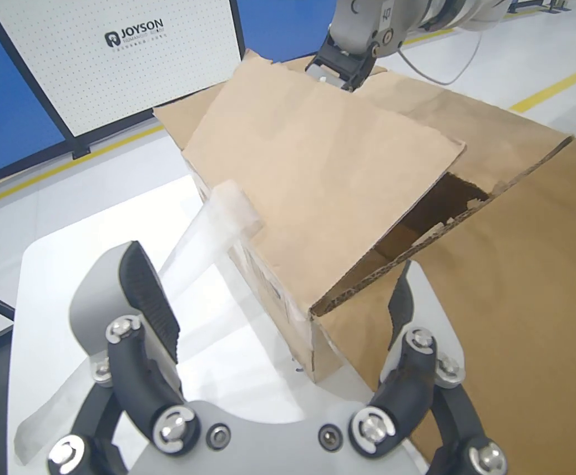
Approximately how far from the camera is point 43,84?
164.5cm

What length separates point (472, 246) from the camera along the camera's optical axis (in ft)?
0.520

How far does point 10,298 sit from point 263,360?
5.053 feet

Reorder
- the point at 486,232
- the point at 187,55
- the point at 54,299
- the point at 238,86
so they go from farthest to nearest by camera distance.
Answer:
the point at 187,55 → the point at 54,299 → the point at 238,86 → the point at 486,232

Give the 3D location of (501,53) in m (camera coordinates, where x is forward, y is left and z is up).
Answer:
(2.549, -2.086, 1.801)

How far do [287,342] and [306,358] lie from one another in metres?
0.050

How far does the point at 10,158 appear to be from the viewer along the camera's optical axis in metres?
1.753

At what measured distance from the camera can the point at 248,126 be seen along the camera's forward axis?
23.3 centimetres

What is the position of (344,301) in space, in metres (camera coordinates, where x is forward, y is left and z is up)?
(0.147, -0.031, -0.036)

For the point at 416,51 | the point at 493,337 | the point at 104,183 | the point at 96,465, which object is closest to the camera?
the point at 96,465

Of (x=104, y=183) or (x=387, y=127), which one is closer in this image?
(x=387, y=127)

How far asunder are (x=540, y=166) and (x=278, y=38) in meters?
2.648

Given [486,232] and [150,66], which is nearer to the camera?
[486,232]

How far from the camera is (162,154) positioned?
5.953 ft

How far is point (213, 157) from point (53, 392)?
33.1 cm

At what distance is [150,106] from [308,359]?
2435 millimetres

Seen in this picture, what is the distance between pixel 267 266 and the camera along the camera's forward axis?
17.9 centimetres

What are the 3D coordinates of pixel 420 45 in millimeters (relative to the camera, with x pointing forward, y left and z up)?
(2766, -1364, 1984)

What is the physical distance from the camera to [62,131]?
6.022 feet

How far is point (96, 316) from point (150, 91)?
2464mm

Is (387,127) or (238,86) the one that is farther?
(238,86)

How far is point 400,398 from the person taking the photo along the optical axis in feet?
0.221

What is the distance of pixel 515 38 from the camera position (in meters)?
2.826
